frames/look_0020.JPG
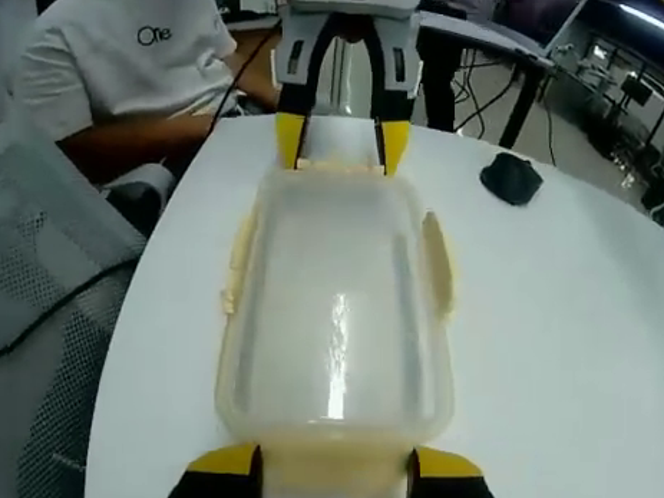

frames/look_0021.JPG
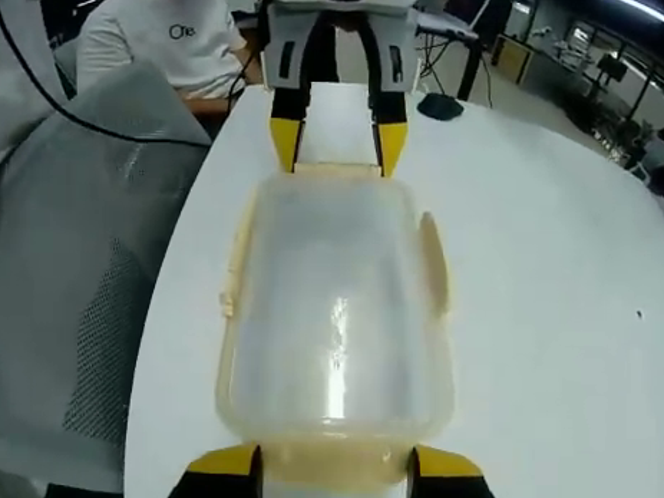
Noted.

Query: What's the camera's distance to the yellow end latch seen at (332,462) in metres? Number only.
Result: 0.098
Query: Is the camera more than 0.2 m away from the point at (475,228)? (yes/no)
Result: Yes
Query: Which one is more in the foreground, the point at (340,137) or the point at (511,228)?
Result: point at (511,228)
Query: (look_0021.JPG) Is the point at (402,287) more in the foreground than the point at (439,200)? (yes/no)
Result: Yes
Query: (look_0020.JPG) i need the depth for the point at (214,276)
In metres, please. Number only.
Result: 0.203
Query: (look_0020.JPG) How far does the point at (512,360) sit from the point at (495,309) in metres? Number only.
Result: 0.042
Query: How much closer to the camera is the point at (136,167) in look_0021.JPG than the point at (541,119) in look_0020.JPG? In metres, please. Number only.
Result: 2.361
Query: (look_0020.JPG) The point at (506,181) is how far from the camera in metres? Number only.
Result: 0.282
